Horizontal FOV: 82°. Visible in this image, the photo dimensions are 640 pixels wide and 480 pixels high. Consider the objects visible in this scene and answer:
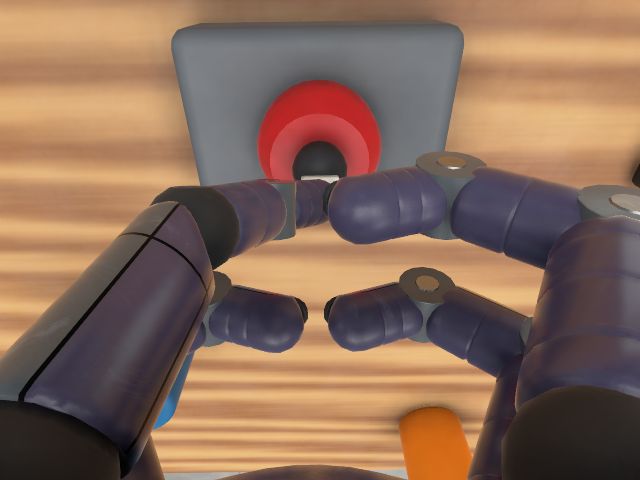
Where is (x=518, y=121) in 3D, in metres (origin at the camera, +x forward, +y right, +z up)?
(0.264, 0.144, 0.086)

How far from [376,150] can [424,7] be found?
10.5cm

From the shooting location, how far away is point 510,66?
0.24 m

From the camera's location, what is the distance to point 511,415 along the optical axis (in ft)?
0.29

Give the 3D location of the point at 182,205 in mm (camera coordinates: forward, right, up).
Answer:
(80, -30, 8)

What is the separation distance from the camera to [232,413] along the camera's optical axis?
471 millimetres

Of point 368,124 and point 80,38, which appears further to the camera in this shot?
point 80,38

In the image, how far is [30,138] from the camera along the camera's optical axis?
26.8cm

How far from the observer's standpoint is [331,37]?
0.624 ft

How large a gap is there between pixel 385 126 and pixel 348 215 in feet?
0.46

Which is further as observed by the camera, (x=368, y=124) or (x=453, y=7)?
(x=453, y=7)

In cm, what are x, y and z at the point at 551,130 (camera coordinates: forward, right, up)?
(26.8, 17.0, 8.0)

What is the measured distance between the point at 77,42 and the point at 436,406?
50.8 centimetres

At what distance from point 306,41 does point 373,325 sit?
152 mm

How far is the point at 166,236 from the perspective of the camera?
0.07m

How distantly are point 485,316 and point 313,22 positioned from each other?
0.19 meters

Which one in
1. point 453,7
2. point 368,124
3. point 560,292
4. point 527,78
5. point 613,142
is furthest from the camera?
point 613,142

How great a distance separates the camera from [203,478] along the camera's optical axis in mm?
2404

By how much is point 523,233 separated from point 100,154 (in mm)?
291

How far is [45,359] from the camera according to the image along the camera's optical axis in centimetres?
4.6

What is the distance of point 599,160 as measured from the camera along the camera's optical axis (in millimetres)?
282

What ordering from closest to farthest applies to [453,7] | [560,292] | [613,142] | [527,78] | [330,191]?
1. [560,292]
2. [330,191]
3. [453,7]
4. [527,78]
5. [613,142]

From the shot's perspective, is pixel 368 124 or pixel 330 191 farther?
pixel 368 124
